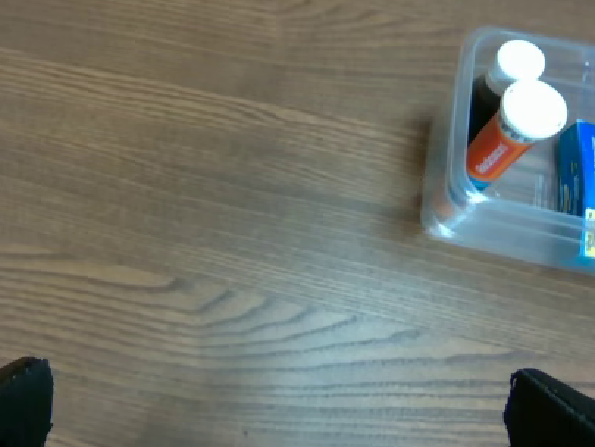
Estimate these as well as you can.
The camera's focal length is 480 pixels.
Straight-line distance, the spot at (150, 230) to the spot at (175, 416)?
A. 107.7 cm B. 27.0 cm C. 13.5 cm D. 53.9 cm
C
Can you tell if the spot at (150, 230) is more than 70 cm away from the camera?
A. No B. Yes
A
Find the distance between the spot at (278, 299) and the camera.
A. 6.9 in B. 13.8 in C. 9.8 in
B
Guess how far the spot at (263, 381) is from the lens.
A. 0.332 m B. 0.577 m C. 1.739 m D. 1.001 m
A
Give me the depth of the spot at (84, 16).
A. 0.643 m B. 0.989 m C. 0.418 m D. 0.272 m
C
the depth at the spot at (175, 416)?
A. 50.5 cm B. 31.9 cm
B
